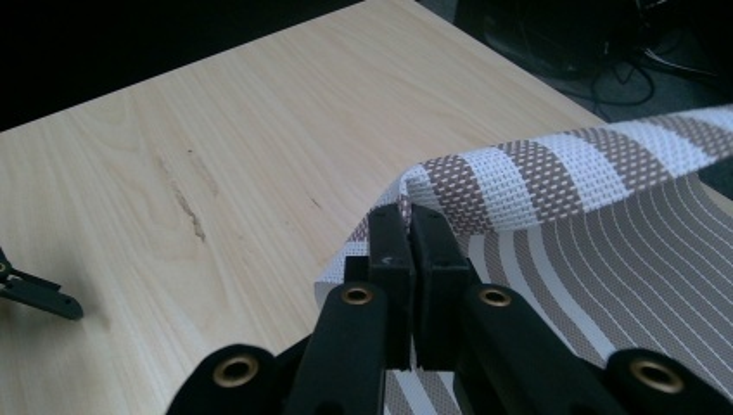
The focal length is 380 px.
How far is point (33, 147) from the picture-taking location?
31.5cm

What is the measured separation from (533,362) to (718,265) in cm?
27.8

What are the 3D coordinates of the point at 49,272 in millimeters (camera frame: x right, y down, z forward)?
(-213, 44, 251)

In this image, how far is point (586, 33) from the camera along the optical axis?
4.626 ft

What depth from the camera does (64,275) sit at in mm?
250

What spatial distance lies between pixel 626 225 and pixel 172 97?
392 mm

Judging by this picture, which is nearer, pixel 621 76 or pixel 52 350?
pixel 52 350

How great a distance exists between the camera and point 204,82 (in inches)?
14.35

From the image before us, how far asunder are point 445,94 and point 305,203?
0.569 feet

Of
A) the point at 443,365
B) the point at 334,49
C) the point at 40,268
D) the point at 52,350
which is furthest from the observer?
the point at 334,49

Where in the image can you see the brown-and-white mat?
(554, 173)

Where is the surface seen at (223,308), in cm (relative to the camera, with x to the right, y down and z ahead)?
(-9.0, 6.4, 23.7)

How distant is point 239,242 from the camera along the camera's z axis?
263 mm

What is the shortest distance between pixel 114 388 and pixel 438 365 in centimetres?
21.8

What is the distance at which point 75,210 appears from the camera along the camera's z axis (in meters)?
0.279

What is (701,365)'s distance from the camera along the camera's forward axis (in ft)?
0.685

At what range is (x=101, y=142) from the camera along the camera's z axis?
319 millimetres

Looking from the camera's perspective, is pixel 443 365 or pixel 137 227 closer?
pixel 443 365
